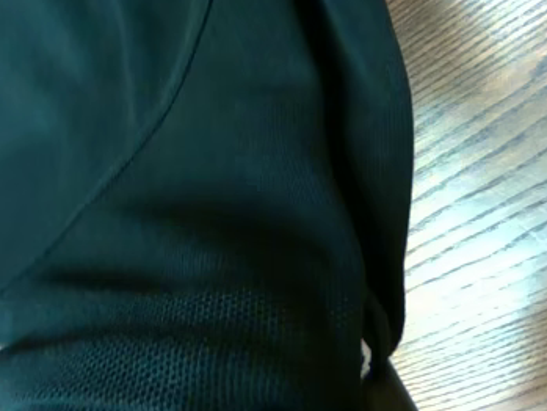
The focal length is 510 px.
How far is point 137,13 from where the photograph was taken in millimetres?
225

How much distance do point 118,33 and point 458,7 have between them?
0.151 meters

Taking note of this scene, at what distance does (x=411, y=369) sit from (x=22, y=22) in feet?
0.893

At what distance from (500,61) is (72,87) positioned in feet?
0.661

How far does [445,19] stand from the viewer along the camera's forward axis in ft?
0.644

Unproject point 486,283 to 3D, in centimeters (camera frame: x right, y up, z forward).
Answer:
(10.4, -3.8, 24.0)

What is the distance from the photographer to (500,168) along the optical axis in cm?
21.3

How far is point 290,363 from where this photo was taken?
0.274 feet

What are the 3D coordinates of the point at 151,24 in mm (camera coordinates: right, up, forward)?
(-52, 79, 224)

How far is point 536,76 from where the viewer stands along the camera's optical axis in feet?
0.628

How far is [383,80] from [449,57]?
0.160 ft

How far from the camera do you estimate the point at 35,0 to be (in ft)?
0.835

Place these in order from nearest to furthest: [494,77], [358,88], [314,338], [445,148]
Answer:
[314,338], [358,88], [494,77], [445,148]

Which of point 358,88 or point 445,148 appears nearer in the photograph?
point 358,88

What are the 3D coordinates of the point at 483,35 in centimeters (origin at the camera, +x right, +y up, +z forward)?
(8.4, 6.8, 19.3)

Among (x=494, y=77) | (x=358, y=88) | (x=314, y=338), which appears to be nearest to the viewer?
(x=314, y=338)

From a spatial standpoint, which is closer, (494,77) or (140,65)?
(494,77)

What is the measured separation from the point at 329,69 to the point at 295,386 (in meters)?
0.125

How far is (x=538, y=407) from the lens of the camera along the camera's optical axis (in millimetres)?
259

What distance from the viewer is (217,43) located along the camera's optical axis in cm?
19.4

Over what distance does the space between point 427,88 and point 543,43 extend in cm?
4.9

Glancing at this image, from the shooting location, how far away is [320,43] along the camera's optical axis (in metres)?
0.183
